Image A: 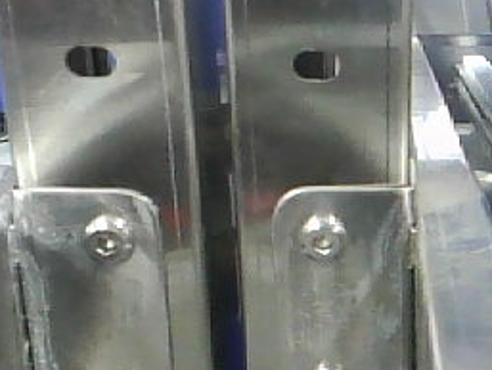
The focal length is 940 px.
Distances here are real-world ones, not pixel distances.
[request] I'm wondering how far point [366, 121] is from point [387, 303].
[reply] About 6.9 centimeters.
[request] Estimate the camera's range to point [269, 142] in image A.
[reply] About 25.7 centimeters.
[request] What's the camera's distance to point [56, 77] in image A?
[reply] About 24.1 centimeters.
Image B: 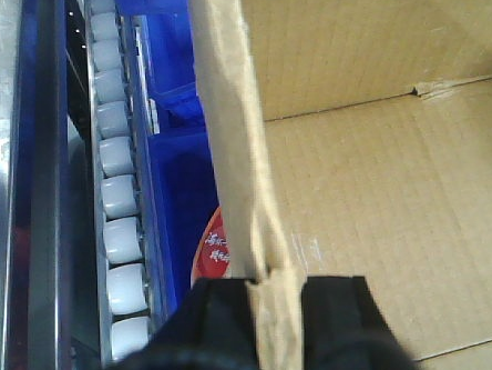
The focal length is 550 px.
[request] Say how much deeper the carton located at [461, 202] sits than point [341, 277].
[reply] About 20.9 centimeters.
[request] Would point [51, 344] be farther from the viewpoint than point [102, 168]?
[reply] No.
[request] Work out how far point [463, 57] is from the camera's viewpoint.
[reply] About 31.6 centimeters.
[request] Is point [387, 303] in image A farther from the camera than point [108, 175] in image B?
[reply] No.
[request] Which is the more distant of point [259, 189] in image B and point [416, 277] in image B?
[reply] Point [416, 277] in image B.
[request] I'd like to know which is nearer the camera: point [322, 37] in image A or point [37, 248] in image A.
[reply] Point [322, 37] in image A.
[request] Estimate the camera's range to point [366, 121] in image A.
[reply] About 23.9 centimeters.
